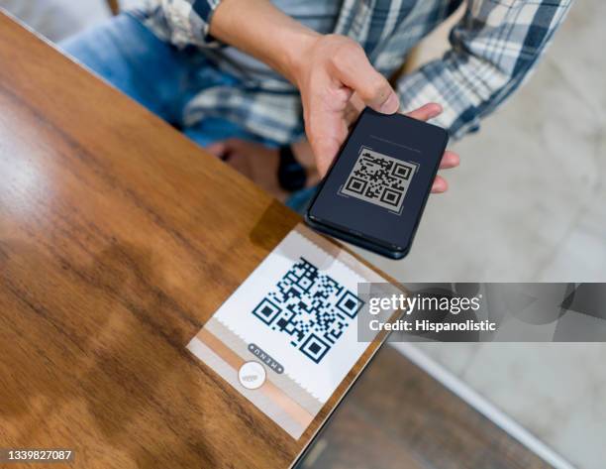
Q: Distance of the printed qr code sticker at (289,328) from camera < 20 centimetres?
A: no
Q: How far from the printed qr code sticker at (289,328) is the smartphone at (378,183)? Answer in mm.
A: Estimated: 140 millimetres.
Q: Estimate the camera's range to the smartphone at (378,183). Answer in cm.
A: 58.0 centimetres from the camera.
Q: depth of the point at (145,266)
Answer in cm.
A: 58.2 centimetres or so.
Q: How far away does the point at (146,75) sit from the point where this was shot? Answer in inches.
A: Close to 33.6 inches.
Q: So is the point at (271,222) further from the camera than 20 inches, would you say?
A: yes
